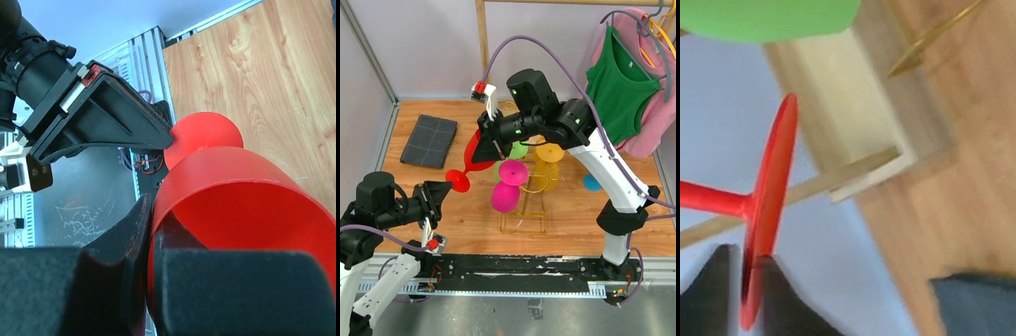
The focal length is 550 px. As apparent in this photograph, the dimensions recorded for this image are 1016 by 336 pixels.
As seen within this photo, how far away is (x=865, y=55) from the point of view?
1.835ft

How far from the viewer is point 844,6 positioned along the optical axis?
0.28 m

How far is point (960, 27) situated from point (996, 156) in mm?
120

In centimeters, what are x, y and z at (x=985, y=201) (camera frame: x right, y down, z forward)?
(13.1, 3.3, 56.7)

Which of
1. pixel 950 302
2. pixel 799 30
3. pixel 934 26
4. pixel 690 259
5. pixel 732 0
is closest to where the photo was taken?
pixel 732 0

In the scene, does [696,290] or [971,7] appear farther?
[971,7]

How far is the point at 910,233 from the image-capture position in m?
0.71

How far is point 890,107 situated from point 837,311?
0.37 metres

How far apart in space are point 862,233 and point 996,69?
1.350ft

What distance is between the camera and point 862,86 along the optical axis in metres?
0.68

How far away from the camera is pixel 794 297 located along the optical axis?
106 millimetres

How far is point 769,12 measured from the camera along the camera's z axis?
0.884 ft

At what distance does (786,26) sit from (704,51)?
0.61 metres

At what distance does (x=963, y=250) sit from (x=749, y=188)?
1.084 feet

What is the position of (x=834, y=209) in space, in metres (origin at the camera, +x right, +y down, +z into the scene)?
(-0.022, 0.064, 0.849)

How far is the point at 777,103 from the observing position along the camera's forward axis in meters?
0.87

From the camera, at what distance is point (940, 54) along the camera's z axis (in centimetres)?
54.7

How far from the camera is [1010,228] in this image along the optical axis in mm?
552

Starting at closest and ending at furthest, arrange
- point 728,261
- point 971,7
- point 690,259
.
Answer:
point 728,261 < point 971,7 < point 690,259

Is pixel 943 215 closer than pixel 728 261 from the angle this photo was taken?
No

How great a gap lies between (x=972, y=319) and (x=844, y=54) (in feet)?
1.10

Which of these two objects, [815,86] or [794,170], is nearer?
[815,86]

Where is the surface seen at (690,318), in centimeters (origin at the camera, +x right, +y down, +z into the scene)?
(-2.7, 2.6, 9.0)
